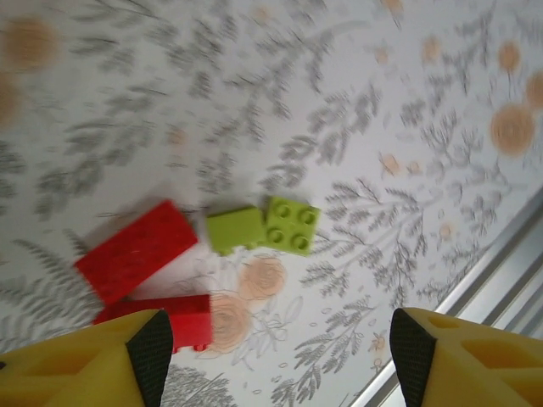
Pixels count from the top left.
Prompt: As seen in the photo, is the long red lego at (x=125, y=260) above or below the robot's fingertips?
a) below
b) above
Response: b)

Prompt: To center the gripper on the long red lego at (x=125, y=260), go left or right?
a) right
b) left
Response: b)

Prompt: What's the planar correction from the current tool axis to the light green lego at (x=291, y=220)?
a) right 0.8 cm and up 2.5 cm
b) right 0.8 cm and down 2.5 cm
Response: b)

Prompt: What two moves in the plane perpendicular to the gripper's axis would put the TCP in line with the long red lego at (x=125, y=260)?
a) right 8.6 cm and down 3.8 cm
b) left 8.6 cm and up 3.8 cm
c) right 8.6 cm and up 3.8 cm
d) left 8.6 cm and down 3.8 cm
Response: d)

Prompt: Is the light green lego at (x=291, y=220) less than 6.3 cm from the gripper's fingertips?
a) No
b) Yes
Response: a)

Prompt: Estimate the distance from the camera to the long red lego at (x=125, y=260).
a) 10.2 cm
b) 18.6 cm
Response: b)

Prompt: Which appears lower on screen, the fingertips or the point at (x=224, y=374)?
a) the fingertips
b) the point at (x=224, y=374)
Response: b)

